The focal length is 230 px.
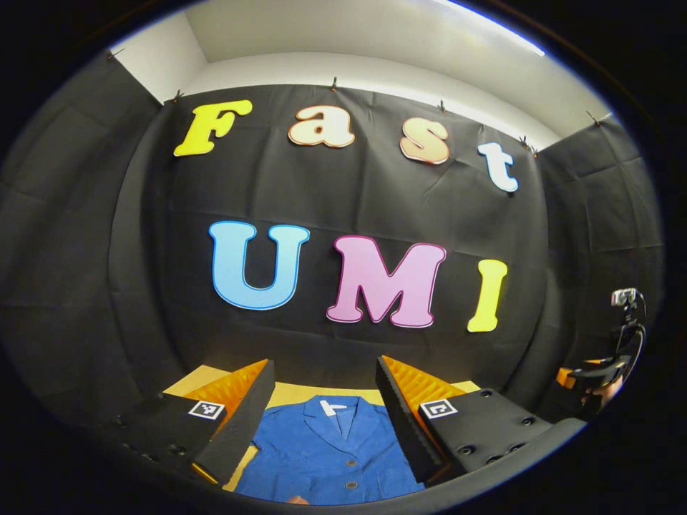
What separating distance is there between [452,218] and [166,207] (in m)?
1.050

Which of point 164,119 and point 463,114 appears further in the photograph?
point 463,114

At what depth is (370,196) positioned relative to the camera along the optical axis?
71.8 centimetres

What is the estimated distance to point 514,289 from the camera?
28.74 inches

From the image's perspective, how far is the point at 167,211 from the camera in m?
0.658

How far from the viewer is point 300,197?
70.7cm

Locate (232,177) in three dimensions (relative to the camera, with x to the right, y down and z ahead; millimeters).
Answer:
(-379, -325, 687)

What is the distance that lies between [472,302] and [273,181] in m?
0.842

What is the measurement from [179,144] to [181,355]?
3.359 feet

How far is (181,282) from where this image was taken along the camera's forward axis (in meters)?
0.674

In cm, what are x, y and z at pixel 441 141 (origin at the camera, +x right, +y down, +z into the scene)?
(40.9, -53.2, 76.0)

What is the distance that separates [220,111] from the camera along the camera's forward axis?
67.8cm

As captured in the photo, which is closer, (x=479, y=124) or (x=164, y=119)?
(x=164, y=119)

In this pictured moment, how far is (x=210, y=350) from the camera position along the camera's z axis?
711 millimetres

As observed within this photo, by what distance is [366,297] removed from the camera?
706 millimetres

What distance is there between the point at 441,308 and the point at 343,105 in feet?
3.160

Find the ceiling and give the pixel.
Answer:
[496,32]
